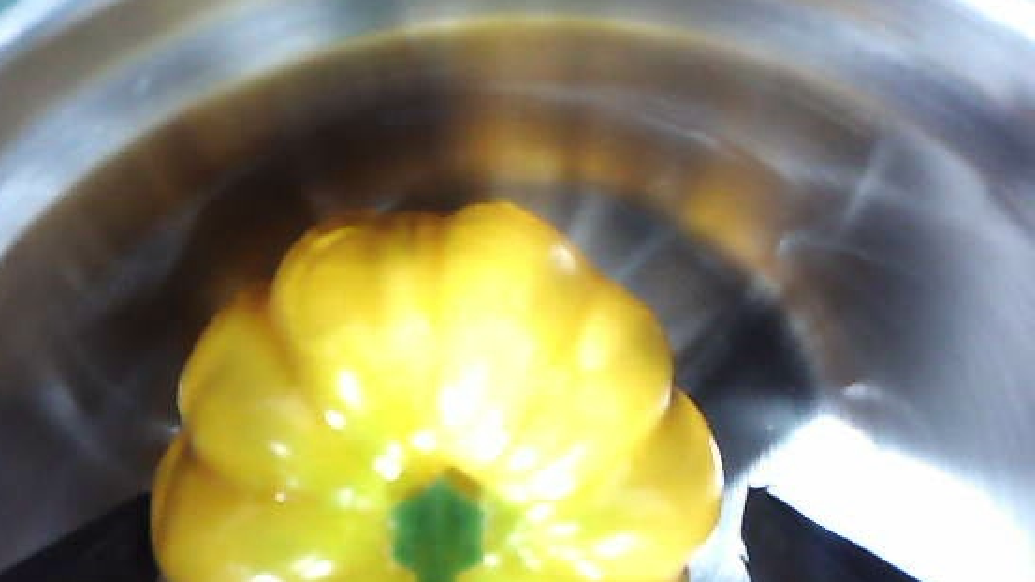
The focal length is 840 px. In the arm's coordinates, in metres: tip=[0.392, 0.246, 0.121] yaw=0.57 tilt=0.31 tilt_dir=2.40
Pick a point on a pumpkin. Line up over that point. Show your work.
Pumpkin: pixel (437, 470)
Spot straight below the gripper: (457, 520)
Gap right in the picture ≈ -0.001 m
Gap up in the picture ≈ 0.014 m
Picture right, in the arm's axes = (cos(yaw), sin(yaw)) = (cos(0.57), sin(0.57)) = (0.842, 0.540)
Picture up, in the arm's axes = (-sin(yaw), cos(yaw)) = (-0.540, 0.842)
Move = gap right × picture right + gap up × picture up = -0.001 × (0.842, 0.540) + 0.014 × (-0.540, 0.842) = (-0.008, 0.011) m
New position = tip + move = (0.392, 0.246) + (-0.008, 0.011) = (0.384, 0.257) m
Distance to move = √((-0.008)² + 0.011²) = 0.014 m
Lined up before moving (within 0.02 m)? 0.014 < 0.02, so yes
